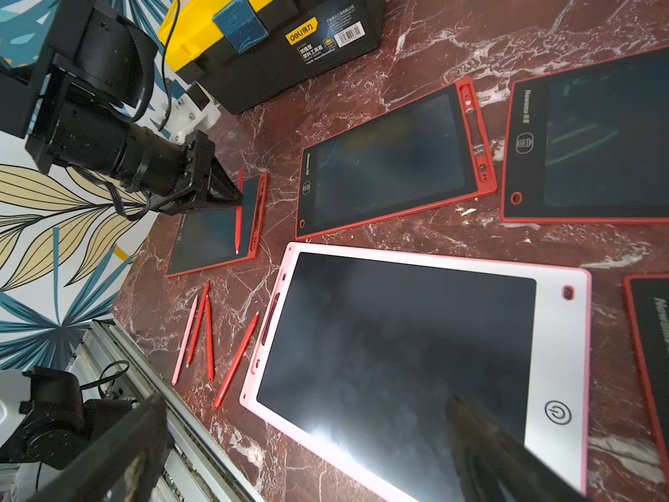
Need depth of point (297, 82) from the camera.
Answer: 48.9 centimetres
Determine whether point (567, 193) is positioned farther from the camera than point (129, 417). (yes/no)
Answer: Yes
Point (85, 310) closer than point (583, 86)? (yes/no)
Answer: No
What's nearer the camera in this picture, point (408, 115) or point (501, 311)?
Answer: Point (501, 311)
